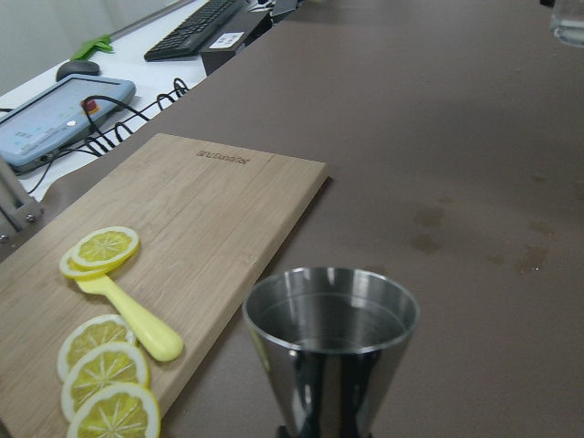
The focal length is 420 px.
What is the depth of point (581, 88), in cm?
49.9
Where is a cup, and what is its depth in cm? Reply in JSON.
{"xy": [331, 328], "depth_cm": 14.3}
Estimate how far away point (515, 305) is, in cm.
30.8
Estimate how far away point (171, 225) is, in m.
0.40
